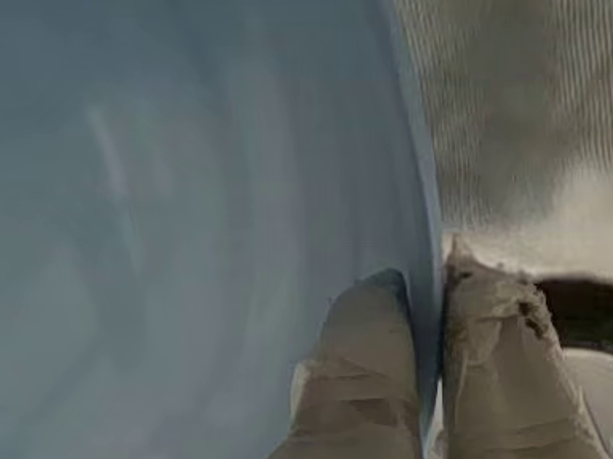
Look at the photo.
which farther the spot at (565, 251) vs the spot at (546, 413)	spot at (565, 251)
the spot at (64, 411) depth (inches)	7.8
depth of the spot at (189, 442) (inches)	7.2
